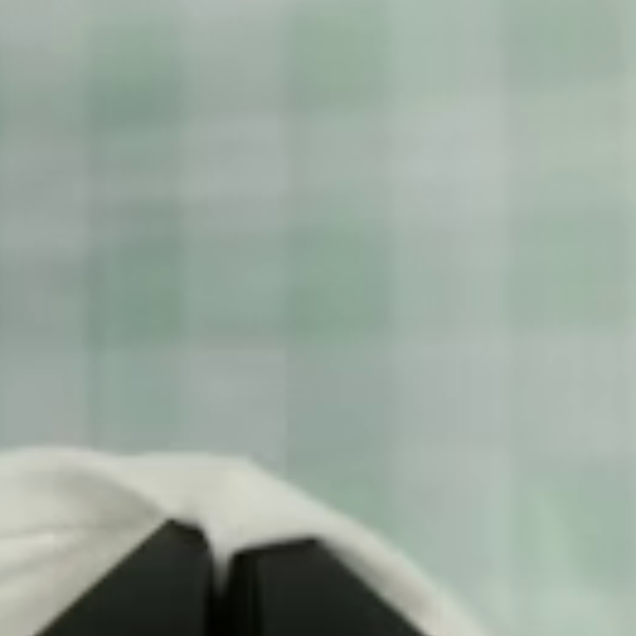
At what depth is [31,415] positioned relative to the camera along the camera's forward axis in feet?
1.388

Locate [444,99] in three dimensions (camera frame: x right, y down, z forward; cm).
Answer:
(4.5, -7.8, 40.1)

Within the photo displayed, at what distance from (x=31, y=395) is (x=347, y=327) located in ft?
0.414

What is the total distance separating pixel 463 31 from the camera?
40.1 centimetres

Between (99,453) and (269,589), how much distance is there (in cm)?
27.6

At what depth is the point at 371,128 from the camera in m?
0.405

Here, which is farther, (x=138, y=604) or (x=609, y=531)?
(x=609, y=531)

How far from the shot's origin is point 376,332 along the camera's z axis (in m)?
0.399

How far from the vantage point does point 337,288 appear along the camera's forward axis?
0.403 metres

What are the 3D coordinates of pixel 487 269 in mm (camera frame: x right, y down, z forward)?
(59, -17, 393)

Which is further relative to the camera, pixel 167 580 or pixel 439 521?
pixel 439 521

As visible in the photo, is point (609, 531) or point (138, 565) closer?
point (138, 565)

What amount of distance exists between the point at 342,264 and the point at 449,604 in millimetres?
124

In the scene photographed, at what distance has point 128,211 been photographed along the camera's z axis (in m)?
0.422

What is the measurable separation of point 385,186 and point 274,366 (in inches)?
3.00

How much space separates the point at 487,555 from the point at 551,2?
0.193 m

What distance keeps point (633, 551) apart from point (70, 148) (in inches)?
9.87

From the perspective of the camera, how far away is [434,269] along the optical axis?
397 millimetres

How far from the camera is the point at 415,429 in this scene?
0.393 meters

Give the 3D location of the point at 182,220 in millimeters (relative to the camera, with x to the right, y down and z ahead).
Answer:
(-51, -37, 417)

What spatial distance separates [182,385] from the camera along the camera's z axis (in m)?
0.412
